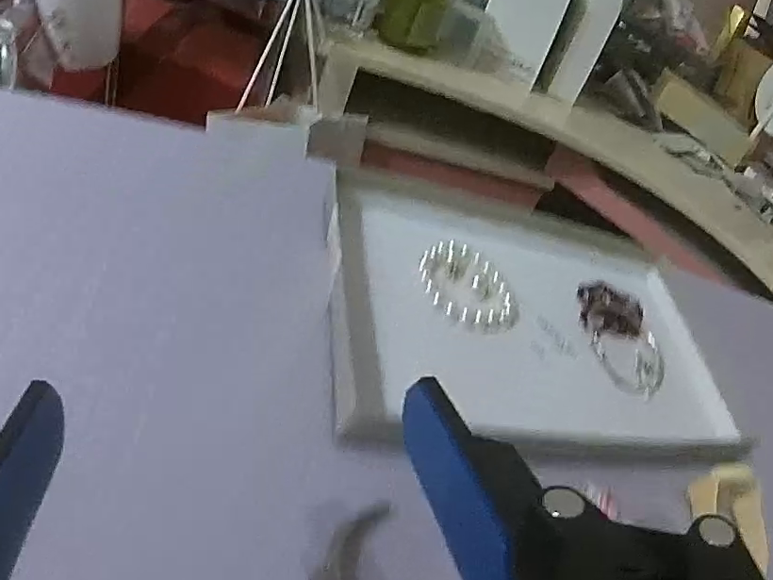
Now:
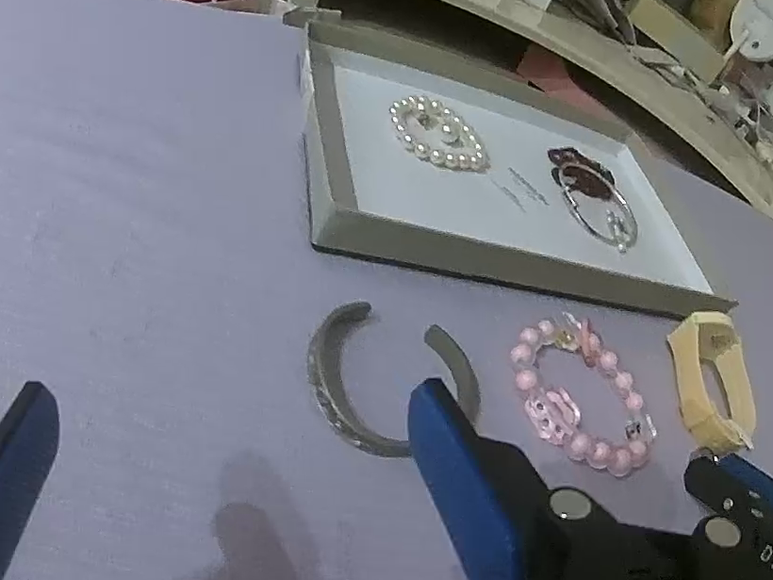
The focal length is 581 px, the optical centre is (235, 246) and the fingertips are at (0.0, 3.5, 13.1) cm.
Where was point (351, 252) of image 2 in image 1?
[373, 441]
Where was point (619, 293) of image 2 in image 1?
[642, 452]
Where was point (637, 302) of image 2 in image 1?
[659, 456]
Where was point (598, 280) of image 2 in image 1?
[620, 448]
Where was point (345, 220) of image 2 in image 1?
[369, 410]
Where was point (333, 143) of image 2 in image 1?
[358, 310]
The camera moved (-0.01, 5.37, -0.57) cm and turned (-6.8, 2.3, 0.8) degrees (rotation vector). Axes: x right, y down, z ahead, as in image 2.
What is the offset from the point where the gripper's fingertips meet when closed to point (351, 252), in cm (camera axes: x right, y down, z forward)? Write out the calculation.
Match in image 1: (373, 441)
Lens distortion: too large to triangulate
Depth by eye ≈ 26.1 cm
Right of the camera = (x − centre x) × depth / focal length = (351 − 235) × 26.1 / 581 = 5.2 cm
Down from the camera = (y − centre y) × depth / focal length = (252 − 246) × 26.1 / 581 = 0.3 cm
From the fingertips = (right, down, depth) − fingertips = (5.2, 0.3, 26.1) − (0.0, 3.5, 13.1) = (5.2, -3.2, 13.0) cm
Would closing now pinch that exact spot? no
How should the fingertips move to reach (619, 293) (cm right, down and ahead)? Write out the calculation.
Match in image 1: (642, 452)
Lens distortion: too large to triangulate
Depth by eye ≈ 26.7 cm
Right of the camera ≈ 21.0 cm
Down from the camera ≈ 2.6 cm
From the fingertips = (right, down, depth) − fingertips = (21.0, 2.6, 26.7) − (0.0, 3.5, 13.1) = (21.0, -0.9, 13.6) cm
Would closing now pinch that exact spot? no
